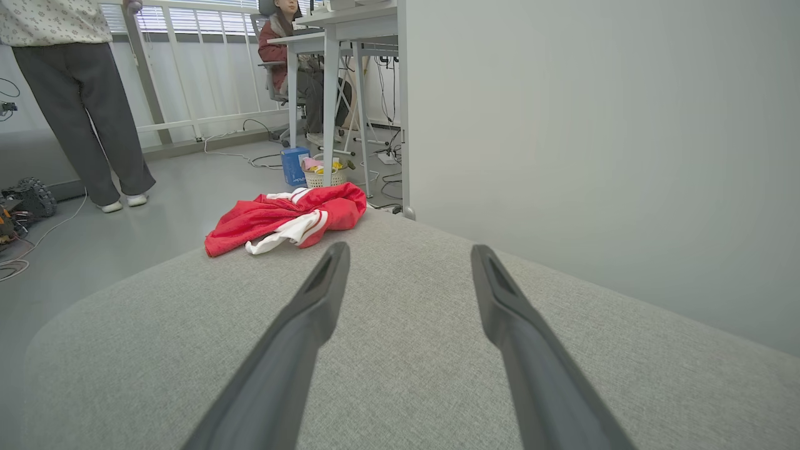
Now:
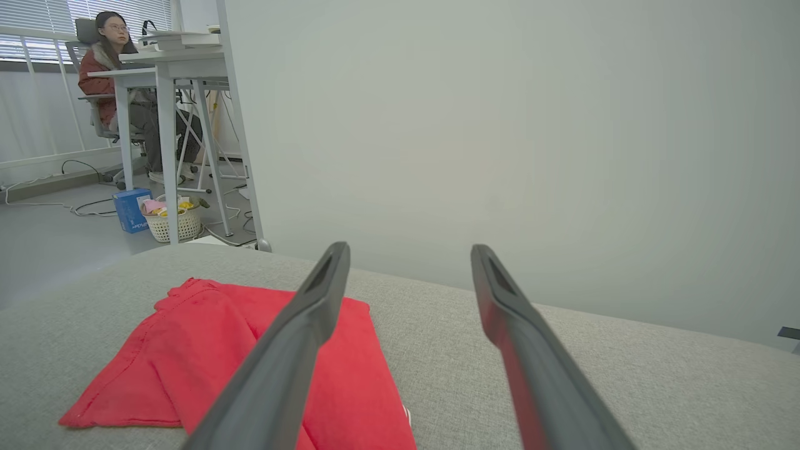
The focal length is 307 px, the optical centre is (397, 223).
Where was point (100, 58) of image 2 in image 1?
[275, 28]
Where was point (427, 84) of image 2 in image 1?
[671, 25]
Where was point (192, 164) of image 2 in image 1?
[341, 127]
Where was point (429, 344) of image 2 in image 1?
[680, 409]
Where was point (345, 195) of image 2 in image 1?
[513, 171]
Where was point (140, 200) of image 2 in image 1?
[301, 157]
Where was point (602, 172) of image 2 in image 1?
out of view
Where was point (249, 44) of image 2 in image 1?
out of view
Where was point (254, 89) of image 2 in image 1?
[423, 45]
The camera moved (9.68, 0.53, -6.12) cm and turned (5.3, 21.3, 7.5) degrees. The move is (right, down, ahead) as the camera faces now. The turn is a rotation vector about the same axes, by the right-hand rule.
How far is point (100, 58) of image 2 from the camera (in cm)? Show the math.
Same point in image 1: (275, 28)
Lens distortion: too large to triangulate
Depth ≈ 170.3 cm
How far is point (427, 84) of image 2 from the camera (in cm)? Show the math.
Same point in image 1: (671, 25)
Lens distortion: too large to triangulate
Depth ≈ 53.4 cm
